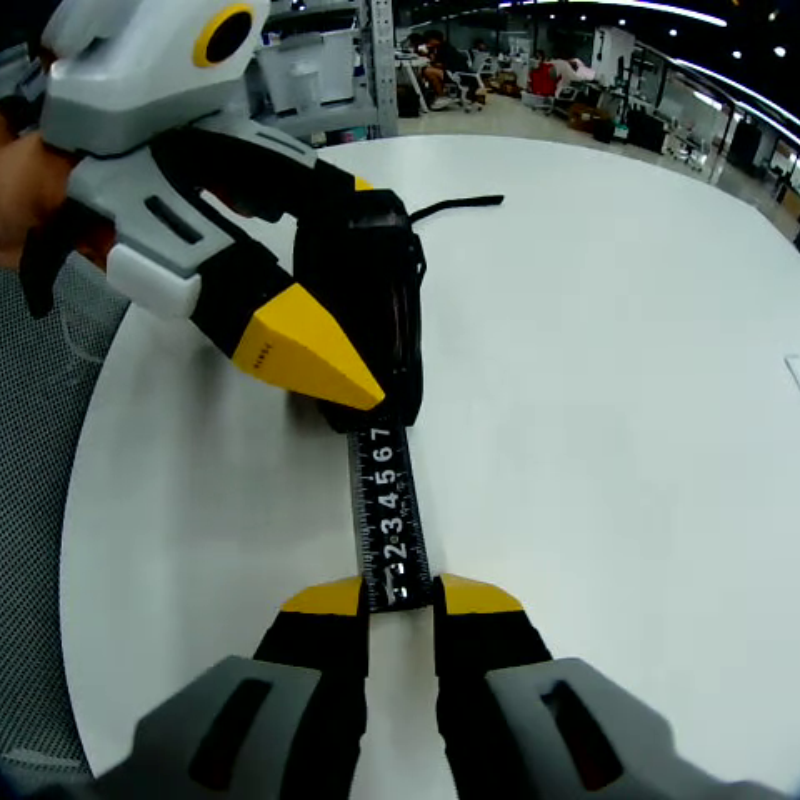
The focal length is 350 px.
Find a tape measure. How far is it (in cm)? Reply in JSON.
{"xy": [390, 540], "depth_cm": 11.9}
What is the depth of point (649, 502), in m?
0.132
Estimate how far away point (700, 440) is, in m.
0.145
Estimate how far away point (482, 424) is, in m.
0.157
